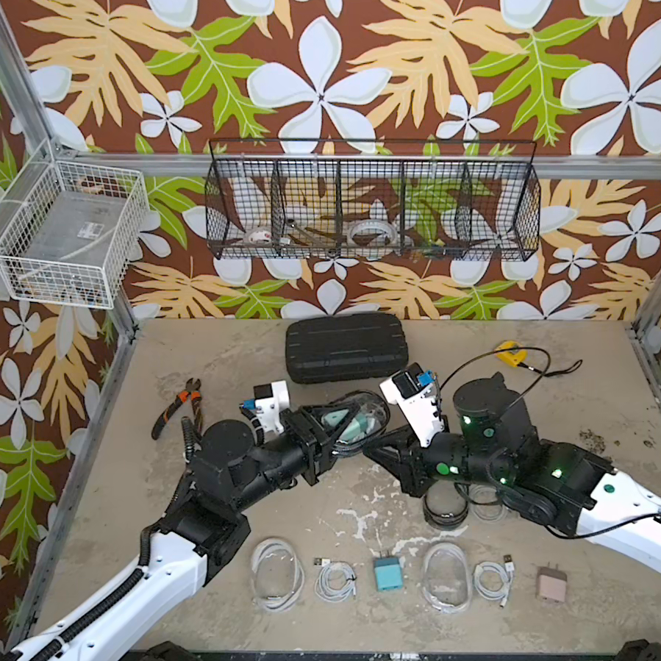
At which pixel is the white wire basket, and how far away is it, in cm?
(70, 234), 87.0 cm
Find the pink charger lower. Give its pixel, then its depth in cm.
(552, 581), 85.5 cm
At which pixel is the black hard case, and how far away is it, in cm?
(318, 348), 111.7 cm
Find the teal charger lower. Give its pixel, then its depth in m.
(388, 571), 0.864 m
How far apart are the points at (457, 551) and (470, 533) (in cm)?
6.1
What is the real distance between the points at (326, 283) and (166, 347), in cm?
38.4
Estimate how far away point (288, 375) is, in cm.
111.3
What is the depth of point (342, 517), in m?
0.941
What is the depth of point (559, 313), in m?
1.260
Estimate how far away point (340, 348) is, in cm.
110.5
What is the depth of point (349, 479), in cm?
98.6
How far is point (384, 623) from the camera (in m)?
0.835
